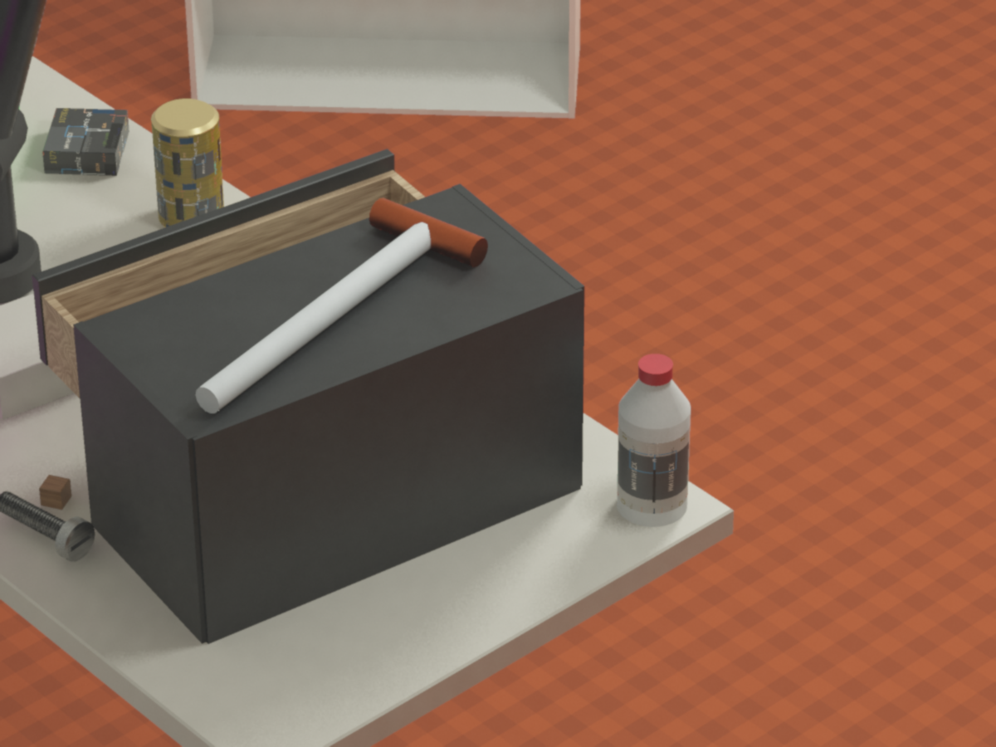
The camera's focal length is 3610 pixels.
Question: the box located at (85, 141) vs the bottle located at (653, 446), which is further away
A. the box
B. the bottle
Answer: A

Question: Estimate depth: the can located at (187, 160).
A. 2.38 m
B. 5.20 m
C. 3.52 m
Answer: C

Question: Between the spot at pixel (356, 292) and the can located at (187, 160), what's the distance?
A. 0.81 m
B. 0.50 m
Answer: B

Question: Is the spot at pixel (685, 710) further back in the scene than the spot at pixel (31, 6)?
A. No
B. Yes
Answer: B

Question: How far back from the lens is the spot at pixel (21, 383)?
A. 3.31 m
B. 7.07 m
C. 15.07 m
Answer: A

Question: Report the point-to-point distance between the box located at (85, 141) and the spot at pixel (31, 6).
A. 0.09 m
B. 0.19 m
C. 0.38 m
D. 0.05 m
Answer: C

